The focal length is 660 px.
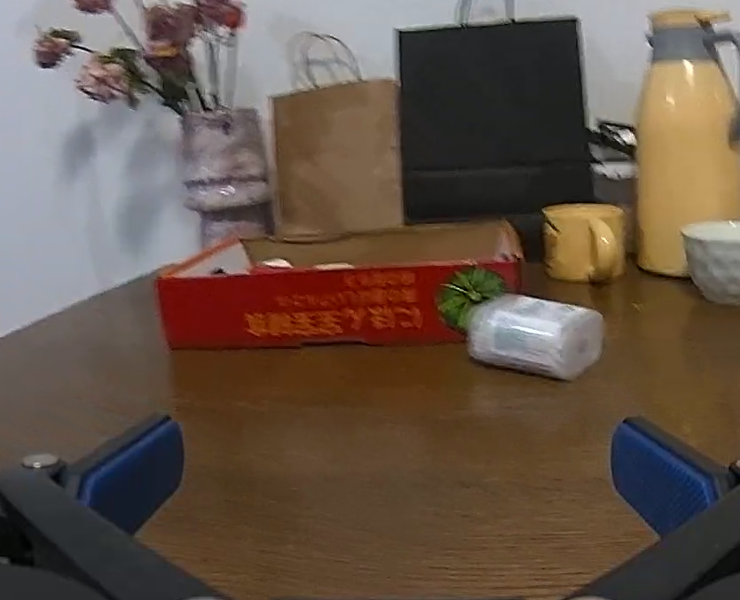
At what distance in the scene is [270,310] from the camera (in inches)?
22.73

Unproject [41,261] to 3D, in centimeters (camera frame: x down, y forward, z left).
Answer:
(-7.1, 121.0, 66.1)

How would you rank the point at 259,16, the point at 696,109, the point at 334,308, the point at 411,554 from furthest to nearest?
1. the point at 259,16
2. the point at 696,109
3. the point at 334,308
4. the point at 411,554

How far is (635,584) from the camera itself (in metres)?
0.061

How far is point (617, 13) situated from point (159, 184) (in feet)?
2.640

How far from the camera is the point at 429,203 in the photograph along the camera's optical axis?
2.908ft

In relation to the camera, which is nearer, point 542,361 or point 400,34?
point 542,361

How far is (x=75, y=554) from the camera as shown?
0.066 meters

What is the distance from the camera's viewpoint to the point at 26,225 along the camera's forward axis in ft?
3.938

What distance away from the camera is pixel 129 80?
897 millimetres

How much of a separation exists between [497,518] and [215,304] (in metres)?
0.358

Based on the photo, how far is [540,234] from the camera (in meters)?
0.854

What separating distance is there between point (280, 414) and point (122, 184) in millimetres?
827

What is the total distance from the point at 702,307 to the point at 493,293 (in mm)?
220

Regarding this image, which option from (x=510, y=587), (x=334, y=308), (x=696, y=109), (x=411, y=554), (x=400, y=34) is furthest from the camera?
(x=400, y=34)

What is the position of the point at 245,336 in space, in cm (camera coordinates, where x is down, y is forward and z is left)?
(3.3, 58.9, 11.2)

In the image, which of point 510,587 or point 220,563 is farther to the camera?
point 220,563

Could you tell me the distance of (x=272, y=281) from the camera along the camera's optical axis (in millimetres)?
567

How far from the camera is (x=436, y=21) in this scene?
0.924m

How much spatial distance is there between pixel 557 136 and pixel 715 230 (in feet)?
0.864

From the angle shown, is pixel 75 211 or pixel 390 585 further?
pixel 75 211

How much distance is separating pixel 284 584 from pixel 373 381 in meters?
0.239

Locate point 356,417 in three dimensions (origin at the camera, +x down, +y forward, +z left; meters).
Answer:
(0.078, 0.435, 0.009)
